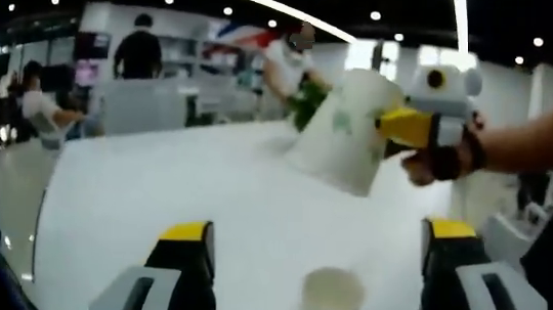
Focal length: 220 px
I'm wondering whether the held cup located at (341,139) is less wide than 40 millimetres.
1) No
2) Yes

1)

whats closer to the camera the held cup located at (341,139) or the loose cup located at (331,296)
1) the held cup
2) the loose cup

1)

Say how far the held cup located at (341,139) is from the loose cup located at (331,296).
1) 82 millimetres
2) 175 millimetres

2)

